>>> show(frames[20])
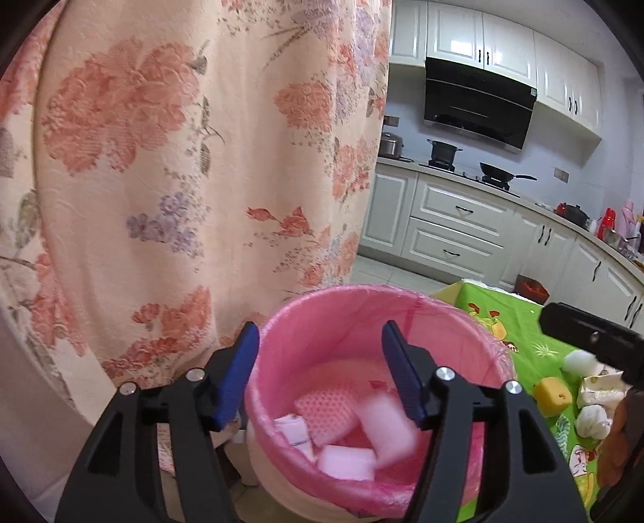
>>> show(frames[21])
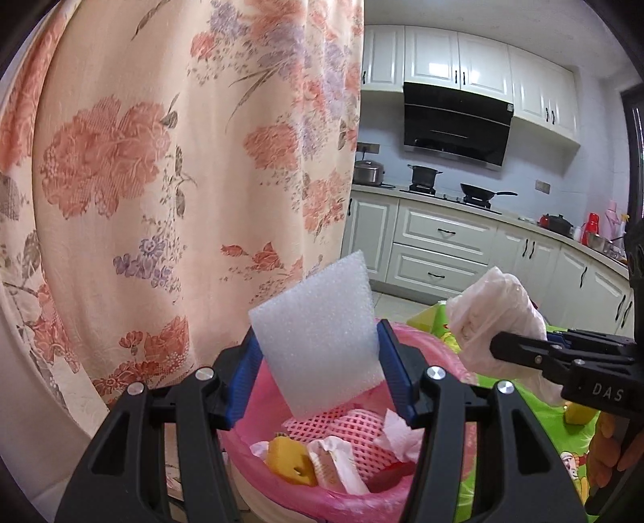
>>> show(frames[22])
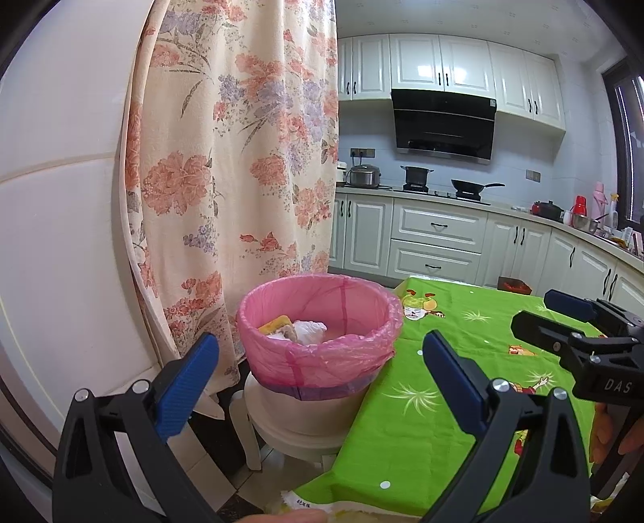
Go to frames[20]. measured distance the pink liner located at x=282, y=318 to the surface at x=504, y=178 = 76.6 in
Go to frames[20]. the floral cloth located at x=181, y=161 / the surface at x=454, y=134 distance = 88.2 in
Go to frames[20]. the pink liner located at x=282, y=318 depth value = 9.0 in
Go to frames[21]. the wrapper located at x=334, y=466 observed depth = 7.0 in
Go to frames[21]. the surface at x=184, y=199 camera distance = 8.9 in
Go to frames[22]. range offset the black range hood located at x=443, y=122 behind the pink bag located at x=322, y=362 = 55.4 in
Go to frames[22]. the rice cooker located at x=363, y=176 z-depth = 80.5 in
